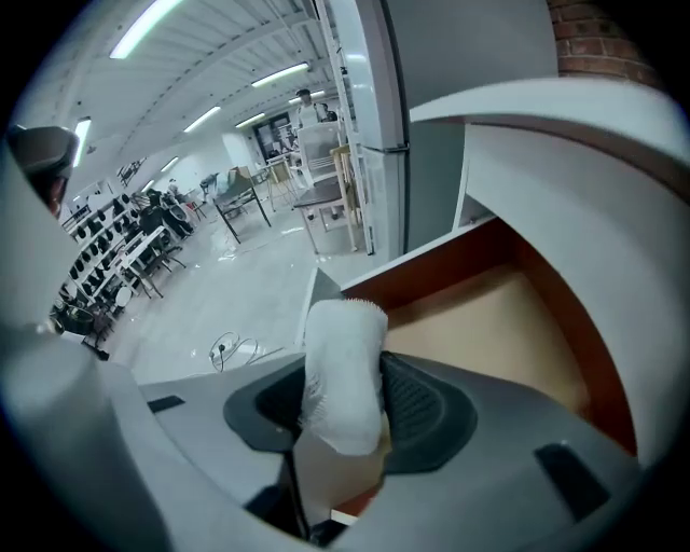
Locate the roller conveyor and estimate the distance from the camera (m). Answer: Not in this picture
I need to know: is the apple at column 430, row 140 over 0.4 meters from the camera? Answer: No apple visible
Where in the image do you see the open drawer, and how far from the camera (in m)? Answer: column 492, row 325, 0.176 meters
